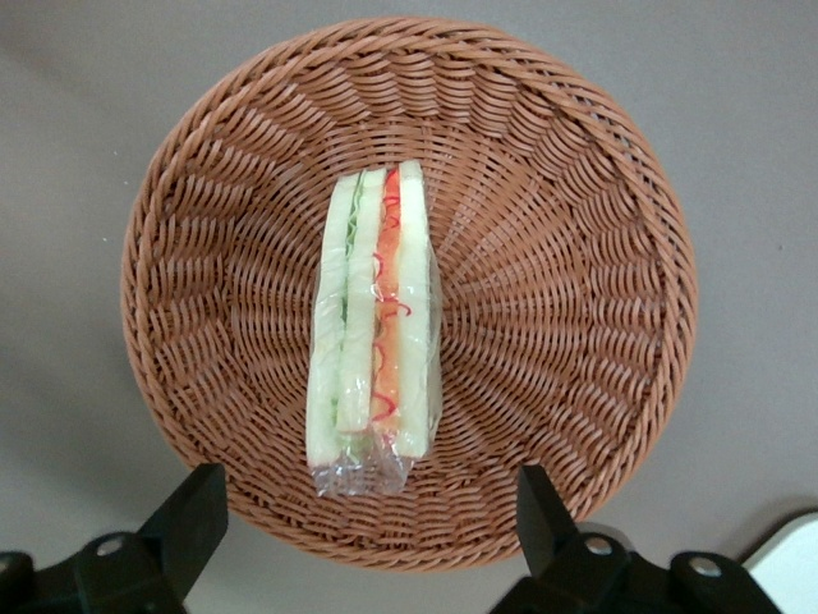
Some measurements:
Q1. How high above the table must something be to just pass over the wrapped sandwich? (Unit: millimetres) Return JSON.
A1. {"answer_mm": 134}

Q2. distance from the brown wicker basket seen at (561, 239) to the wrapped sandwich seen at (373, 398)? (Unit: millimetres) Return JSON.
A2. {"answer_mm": 149}

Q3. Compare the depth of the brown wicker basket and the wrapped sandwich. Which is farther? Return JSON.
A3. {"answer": "brown wicker basket"}

